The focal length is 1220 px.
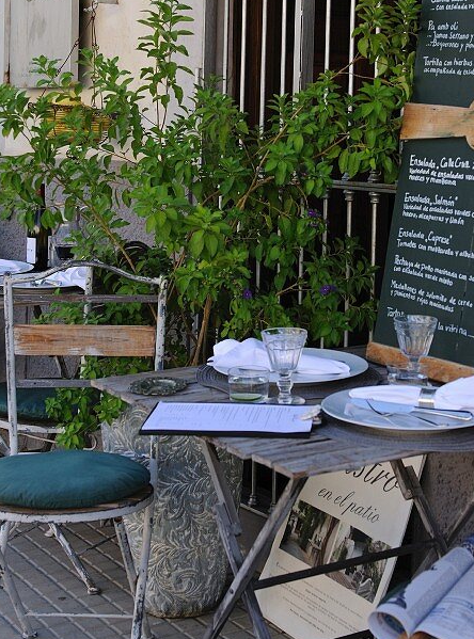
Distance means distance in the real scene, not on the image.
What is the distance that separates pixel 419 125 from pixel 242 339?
0.98m

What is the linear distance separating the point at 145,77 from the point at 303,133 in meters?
0.79

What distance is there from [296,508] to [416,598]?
65.5 inches

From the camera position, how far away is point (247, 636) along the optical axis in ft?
12.9

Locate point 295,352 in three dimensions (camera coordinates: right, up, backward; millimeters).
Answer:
(148, -84, -3089)

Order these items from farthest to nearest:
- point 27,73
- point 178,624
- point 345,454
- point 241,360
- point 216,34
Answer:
point 27,73 > point 216,34 > point 178,624 > point 241,360 > point 345,454

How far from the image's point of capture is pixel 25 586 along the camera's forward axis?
14.4ft

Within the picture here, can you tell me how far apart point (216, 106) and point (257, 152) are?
0.21 metres

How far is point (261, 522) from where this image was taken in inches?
186

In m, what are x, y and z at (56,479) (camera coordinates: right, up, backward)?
(-0.50, -0.44, -3.39)

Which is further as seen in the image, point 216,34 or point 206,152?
point 216,34

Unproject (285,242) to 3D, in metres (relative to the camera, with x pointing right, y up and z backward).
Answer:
(0.16, 0.25, -3.99)

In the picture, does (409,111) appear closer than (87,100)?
Yes

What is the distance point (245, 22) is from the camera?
16.3 feet

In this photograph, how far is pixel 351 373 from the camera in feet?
10.7

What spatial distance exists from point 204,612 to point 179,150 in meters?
1.54

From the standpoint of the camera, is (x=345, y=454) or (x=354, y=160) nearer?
(x=345, y=454)

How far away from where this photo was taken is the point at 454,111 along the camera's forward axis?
3423mm

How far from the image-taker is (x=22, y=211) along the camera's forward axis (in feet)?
15.2

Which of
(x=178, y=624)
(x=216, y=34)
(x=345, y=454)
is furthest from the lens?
(x=216, y=34)

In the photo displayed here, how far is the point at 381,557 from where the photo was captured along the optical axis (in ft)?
10.8

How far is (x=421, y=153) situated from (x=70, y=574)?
6.76 feet

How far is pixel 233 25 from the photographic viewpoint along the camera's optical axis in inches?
198
